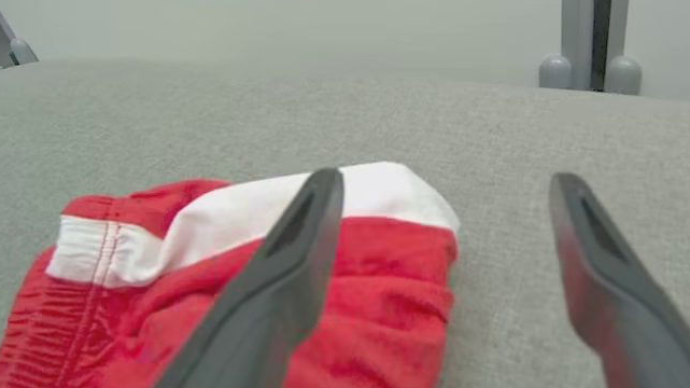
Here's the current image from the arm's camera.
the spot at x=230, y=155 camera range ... 13in
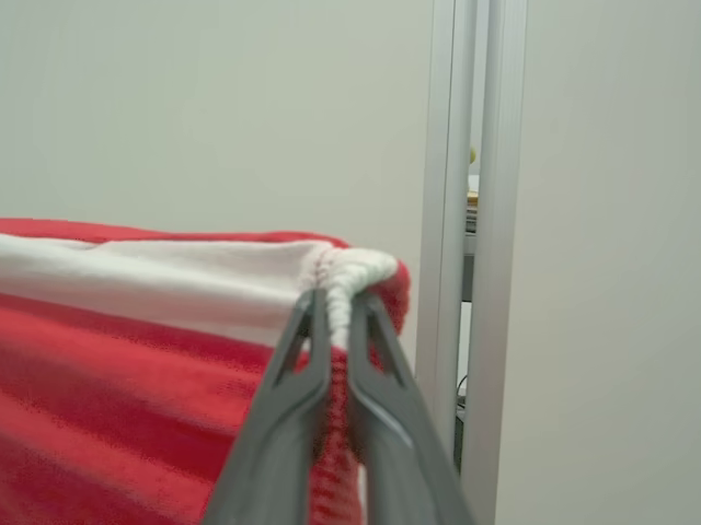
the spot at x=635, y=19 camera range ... 16in
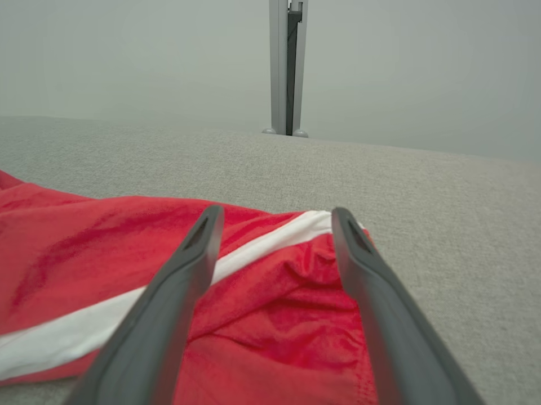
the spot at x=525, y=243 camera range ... 8in
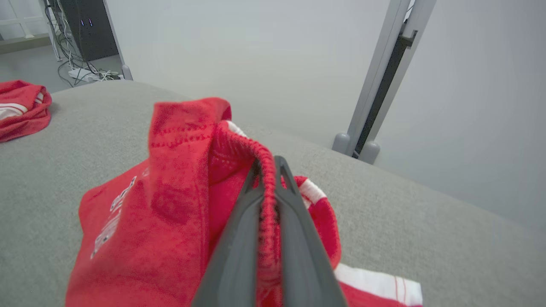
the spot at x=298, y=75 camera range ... 21in
